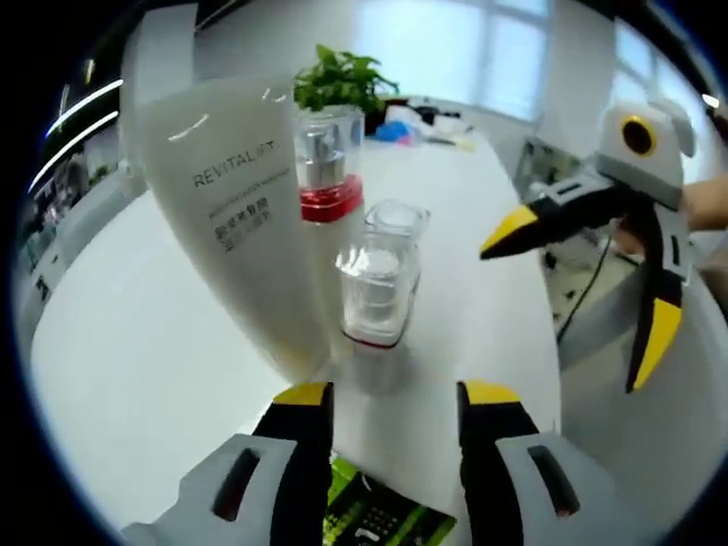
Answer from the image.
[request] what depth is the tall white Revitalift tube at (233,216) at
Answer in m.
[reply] 0.058
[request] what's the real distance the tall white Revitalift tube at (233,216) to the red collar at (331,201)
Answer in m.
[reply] 0.054
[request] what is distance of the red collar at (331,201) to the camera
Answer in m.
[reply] 0.105
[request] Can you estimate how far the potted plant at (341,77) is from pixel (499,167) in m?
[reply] 0.605
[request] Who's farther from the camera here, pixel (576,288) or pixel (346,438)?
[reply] pixel (576,288)
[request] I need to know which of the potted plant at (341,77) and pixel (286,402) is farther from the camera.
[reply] potted plant at (341,77)
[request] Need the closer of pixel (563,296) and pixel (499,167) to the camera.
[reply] pixel (499,167)
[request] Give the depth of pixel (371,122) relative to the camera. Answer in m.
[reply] 0.744
